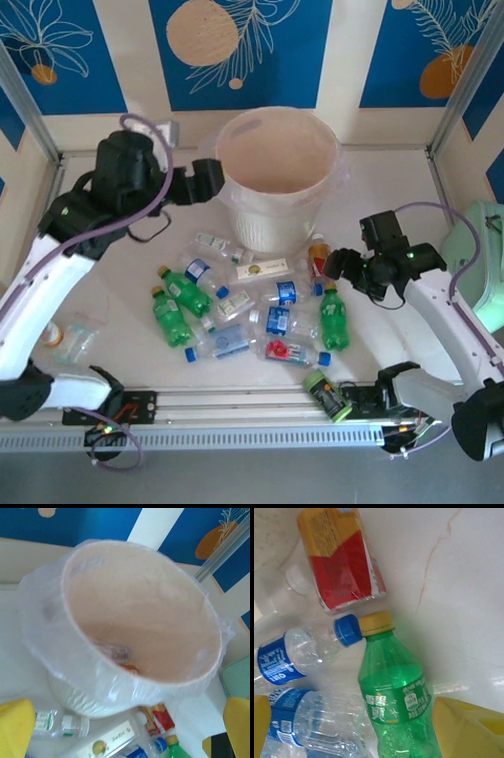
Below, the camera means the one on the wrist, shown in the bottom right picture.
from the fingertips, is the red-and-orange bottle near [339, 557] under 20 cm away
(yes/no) Yes
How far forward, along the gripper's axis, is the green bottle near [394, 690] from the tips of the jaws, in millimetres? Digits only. 58
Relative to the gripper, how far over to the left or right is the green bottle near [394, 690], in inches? right by 1.4
